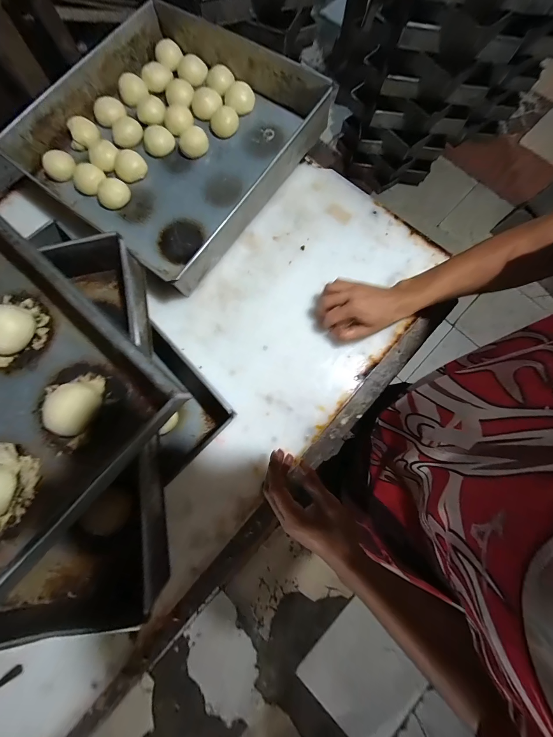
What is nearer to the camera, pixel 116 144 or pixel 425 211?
pixel 116 144

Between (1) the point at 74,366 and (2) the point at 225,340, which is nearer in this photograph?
(1) the point at 74,366

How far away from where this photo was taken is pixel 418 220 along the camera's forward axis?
152.2cm

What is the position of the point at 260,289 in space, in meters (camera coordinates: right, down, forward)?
(-0.027, -0.137, 0.470)

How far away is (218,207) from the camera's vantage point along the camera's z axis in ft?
1.596

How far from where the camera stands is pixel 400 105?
43.78 inches

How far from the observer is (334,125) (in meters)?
1.493

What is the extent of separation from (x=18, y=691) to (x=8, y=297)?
48.1 cm

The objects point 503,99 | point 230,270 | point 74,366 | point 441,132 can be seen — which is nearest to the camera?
point 74,366

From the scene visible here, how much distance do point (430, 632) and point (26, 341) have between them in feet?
1.714

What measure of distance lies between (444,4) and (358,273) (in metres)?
1.081

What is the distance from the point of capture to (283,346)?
1.505ft

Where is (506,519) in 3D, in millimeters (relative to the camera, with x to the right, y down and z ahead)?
(160, 104, 211)

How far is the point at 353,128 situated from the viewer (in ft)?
4.466

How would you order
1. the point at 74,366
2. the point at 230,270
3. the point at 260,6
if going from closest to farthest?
the point at 74,366 < the point at 230,270 < the point at 260,6

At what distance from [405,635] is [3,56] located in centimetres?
164.5

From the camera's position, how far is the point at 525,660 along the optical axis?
0.185 m

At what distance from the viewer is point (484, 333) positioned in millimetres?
1412

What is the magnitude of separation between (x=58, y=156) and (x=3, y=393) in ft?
1.509

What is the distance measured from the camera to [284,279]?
1.552 ft

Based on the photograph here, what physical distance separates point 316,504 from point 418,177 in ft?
5.662

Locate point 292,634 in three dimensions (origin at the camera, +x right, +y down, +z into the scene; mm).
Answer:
(61, 1048, 1210)

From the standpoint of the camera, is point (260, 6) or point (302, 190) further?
point (260, 6)
